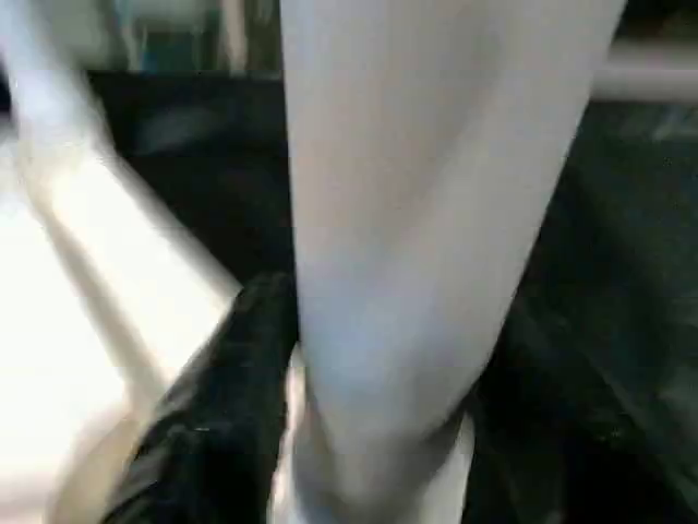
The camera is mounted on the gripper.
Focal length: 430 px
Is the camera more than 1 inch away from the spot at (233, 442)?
yep
